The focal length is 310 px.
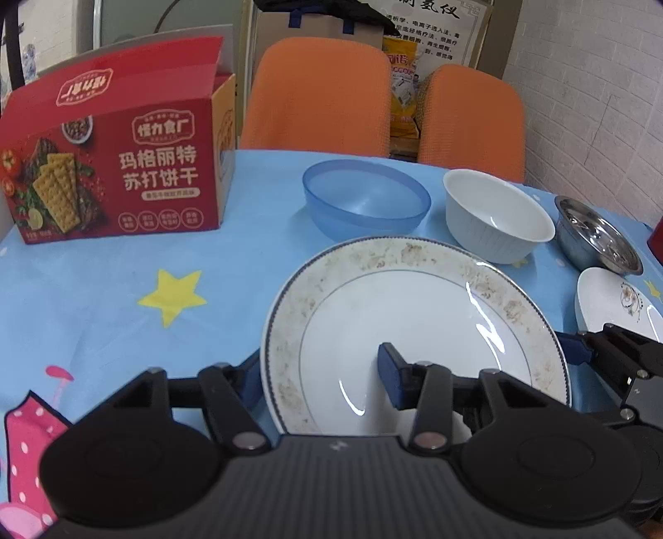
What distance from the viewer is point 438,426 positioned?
0.066 metres

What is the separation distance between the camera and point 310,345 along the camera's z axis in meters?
0.155

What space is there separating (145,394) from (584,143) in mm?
1089

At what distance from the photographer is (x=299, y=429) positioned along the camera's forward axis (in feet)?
0.379

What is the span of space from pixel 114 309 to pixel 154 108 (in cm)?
13.6

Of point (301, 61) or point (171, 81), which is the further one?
point (301, 61)

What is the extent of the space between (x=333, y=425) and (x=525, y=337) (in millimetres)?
131

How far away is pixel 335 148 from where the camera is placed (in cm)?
72.6

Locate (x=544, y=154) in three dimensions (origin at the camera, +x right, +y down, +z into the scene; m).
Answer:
(0.713, -0.428, 0.856)

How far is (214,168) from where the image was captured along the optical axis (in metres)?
0.198

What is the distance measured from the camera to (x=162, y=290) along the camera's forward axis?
182 millimetres

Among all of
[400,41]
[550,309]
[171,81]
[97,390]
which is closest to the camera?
[97,390]

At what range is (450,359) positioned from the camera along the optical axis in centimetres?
16.9

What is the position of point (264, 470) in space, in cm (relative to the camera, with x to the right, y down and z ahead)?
(-1.5, 3.8, 5.0)

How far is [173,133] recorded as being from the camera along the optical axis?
17.0 cm

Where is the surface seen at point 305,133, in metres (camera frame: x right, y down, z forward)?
(-0.093, -0.354, 0.709)

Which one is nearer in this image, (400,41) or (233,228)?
(233,228)

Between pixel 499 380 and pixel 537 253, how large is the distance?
0.259 meters

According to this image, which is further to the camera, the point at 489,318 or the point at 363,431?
the point at 489,318

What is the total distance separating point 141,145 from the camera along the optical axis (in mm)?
167

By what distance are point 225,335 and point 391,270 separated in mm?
110

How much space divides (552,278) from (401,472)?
0.288 m

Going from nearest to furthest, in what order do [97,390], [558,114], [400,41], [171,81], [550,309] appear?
[97,390]
[171,81]
[550,309]
[558,114]
[400,41]
